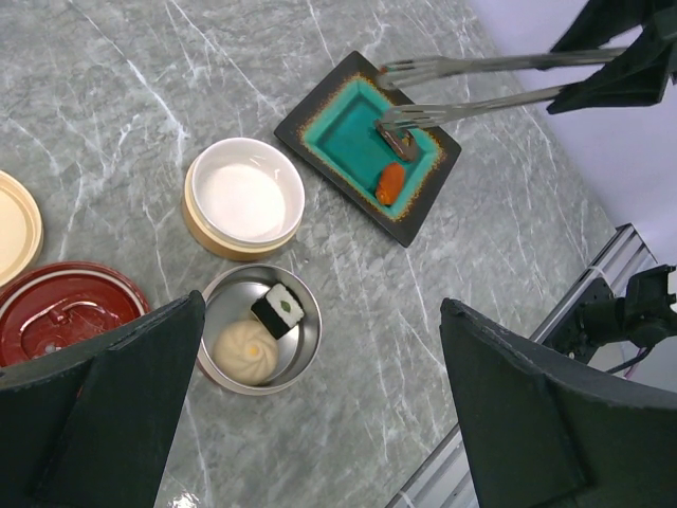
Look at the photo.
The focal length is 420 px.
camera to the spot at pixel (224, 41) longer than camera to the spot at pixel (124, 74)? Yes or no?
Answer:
Yes.
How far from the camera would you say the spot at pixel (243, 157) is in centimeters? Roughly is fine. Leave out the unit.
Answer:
42
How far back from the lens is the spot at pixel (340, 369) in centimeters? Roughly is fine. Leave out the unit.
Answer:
44
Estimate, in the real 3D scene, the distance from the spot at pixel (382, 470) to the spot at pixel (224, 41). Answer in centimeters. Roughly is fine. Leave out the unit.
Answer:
52
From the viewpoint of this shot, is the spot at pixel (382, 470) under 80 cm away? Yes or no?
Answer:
Yes.
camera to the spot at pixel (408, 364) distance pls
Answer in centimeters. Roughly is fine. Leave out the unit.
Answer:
48
